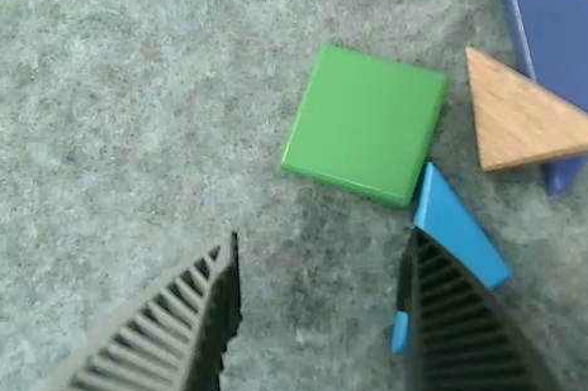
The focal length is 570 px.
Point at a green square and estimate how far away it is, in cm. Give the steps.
Location: (368, 114)
Opposite edges: (303, 101), (430, 142)
Size in the image = √((430 − 303)² + (142 − 101)²) = 133 px
Real size ≈ 3.1 cm
Depth = focal length × real size / size in the image = 570 × 3.1 / 133 = 13.3 cm
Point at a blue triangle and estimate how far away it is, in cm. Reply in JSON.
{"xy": [587, 52], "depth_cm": 13.6}
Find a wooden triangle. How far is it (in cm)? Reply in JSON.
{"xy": [527, 124], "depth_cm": 12.7}
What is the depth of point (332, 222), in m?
0.141
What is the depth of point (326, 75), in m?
0.139
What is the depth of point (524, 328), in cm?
13.2
